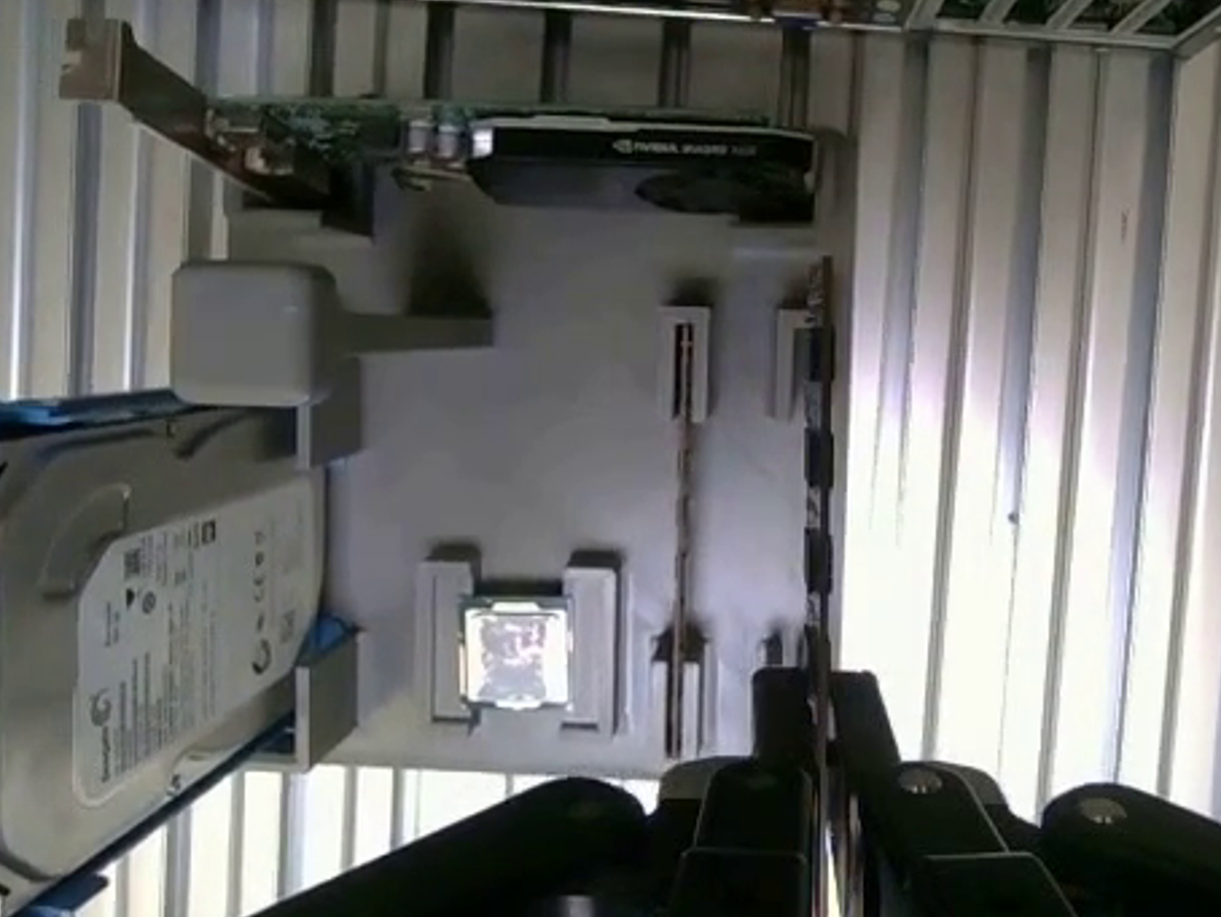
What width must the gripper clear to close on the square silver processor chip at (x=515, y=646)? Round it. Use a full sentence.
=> To grasp the square silver processor chip at (x=515, y=646), the gripper must open about 0.03m.
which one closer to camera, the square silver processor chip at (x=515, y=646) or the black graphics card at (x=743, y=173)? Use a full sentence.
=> Of the square silver processor chip at (x=515, y=646) and the black graphics card at (x=743, y=173), the lower depth value goes to the black graphics card.
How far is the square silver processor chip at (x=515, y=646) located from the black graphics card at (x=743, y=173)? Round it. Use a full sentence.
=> The actual distance between the square silver processor chip at (x=515, y=646) and the black graphics card at (x=743, y=173) is close to 0.17m.
